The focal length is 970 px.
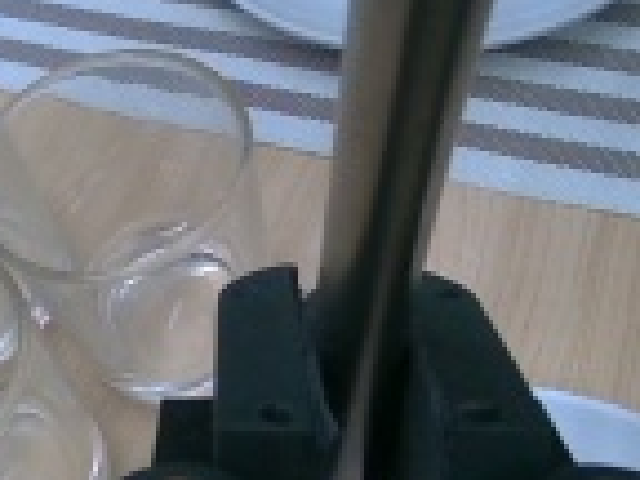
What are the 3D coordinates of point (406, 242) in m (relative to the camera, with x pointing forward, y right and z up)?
(0.082, 0.007, 0.000)

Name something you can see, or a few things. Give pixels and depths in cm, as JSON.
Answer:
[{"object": "metal table knife", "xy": [428, 28], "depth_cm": 6.5}]

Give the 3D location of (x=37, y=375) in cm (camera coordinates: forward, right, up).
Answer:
(21.8, -6.6, -3.1)

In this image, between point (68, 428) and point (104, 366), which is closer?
point (68, 428)

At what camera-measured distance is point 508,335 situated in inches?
11.64

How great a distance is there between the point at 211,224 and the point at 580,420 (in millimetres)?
109

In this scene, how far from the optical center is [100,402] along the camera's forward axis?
293mm

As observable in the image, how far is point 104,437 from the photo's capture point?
0.287 meters

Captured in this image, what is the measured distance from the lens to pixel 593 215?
31.7 centimetres

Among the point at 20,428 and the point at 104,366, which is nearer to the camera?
the point at 20,428

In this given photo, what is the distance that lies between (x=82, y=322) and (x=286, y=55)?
16.2 cm

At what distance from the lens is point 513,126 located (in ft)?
1.112

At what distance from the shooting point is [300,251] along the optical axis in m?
0.319

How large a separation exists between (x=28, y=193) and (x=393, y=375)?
20.6cm

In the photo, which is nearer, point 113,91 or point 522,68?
point 113,91

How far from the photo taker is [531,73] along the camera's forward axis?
0.351 meters

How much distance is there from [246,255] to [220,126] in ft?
0.121

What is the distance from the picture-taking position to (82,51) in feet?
1.248
